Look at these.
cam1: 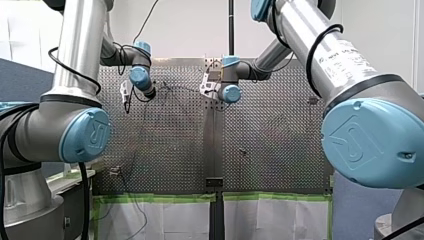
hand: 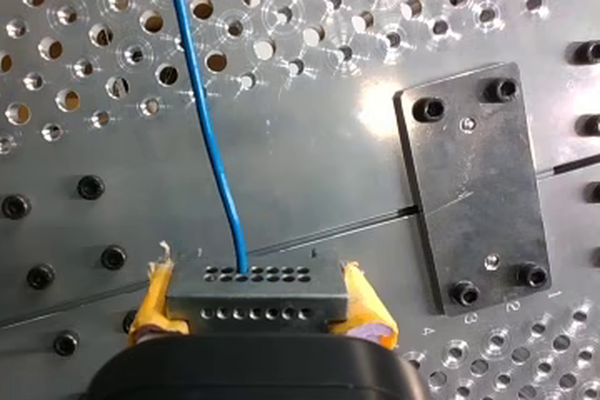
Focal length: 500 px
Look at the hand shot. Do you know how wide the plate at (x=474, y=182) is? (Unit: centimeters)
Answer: ~5 centimetres
